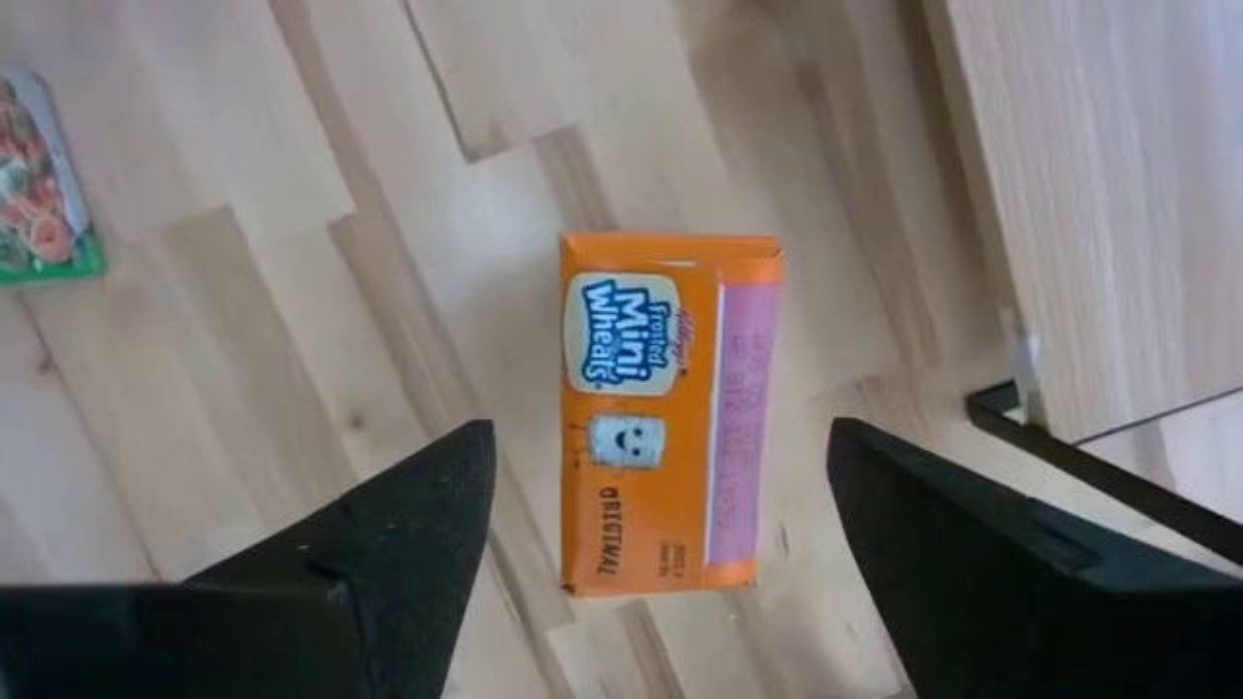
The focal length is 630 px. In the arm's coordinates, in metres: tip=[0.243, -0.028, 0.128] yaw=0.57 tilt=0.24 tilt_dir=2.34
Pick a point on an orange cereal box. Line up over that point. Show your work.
Orange cereal box: pixel (671, 416)
Spot straight below the gripper: (679, 439)
Gap right in the image ~ -0.002 m
Gap up in the image ~ 0.004 m
Image right, in the arm's axes = (cos(yaw), sin(yaw)) = (cos(0.57), sin(0.57)) = (0.842, 0.540)
Image up, in the arm's axes = (-sin(yaw), cos(yaw)) = (-0.540, 0.842)
Move = gap right * image right + gap up * image up = -0.002 * (0.842, 0.540) + 0.004 * (-0.540, 0.842) = (-0.004, 0.002) m
Target = tip + move = (0.243, -0.028) + (-0.004, 0.002) = (0.239, -0.026) m
Length of the move = sqrt((-0.004)**2 + 0.002**2) = 0.004 m
Lined up before the move (within 0.02 m)? 0.004 < 0.02, so yes
